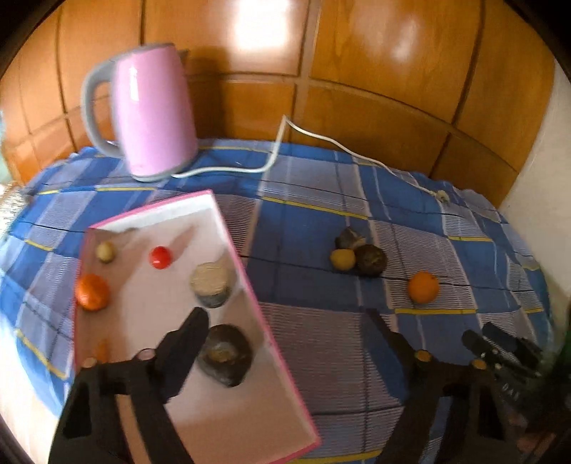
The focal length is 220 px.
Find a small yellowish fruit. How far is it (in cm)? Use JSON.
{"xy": [342, 258], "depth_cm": 23.9}
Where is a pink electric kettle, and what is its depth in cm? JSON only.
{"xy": [153, 121], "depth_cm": 25.3}
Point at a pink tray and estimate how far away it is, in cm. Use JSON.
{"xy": [260, 421], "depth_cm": 13.5}
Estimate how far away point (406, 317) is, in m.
0.22
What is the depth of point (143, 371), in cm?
5.5
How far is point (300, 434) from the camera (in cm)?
12.9
